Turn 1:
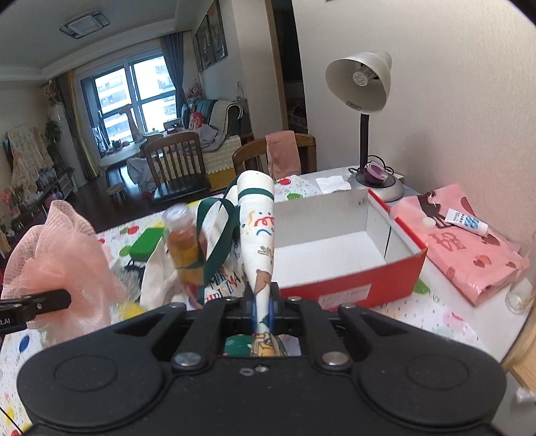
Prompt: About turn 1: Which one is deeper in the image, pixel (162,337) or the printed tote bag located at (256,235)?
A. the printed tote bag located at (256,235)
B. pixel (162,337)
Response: A

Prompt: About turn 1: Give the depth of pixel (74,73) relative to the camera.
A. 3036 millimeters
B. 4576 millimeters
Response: A

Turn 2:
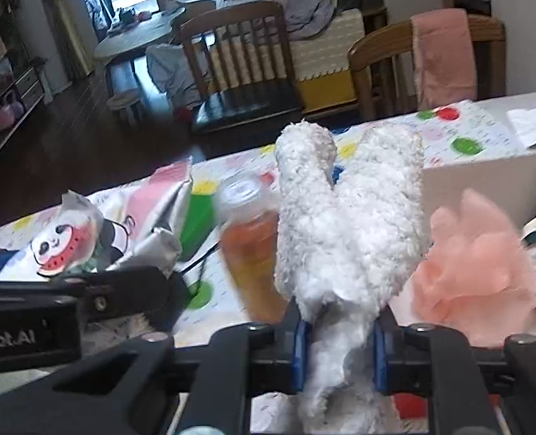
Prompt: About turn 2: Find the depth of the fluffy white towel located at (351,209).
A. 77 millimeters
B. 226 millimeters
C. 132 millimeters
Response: C

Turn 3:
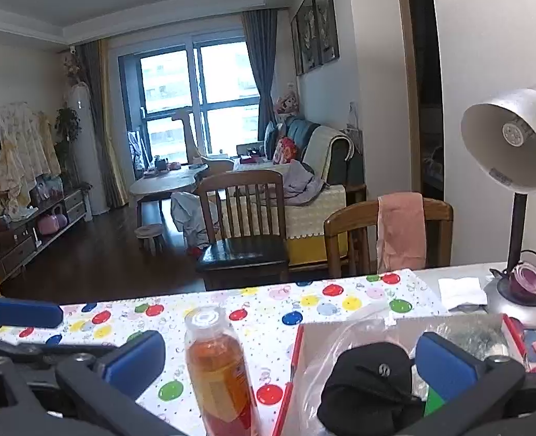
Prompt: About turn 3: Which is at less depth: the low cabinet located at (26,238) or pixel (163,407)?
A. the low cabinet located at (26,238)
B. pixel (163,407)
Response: B

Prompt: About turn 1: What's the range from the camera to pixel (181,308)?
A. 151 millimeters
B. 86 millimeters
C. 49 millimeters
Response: B

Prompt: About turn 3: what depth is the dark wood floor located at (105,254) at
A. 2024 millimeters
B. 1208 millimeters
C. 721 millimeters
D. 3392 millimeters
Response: D

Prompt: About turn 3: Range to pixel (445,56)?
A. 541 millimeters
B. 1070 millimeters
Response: B

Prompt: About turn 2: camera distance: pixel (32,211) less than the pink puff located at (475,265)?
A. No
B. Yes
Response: A

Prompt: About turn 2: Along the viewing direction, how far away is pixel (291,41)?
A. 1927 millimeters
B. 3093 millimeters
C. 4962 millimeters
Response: A

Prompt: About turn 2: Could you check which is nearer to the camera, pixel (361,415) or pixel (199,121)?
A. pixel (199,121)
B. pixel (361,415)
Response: B

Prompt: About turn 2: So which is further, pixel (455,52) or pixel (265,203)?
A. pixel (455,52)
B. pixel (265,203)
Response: A

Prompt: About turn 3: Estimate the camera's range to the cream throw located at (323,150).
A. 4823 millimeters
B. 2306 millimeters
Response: B

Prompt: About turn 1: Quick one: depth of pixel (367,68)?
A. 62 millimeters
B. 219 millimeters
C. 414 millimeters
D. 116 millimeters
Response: C

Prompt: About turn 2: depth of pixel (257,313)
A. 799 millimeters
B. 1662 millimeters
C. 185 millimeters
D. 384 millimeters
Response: D

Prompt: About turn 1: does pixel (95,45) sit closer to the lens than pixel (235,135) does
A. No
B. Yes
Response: A

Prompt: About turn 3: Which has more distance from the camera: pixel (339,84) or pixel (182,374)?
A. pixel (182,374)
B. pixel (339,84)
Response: B

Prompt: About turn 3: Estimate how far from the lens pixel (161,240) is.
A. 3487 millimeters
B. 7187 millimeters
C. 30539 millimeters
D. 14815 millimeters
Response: A

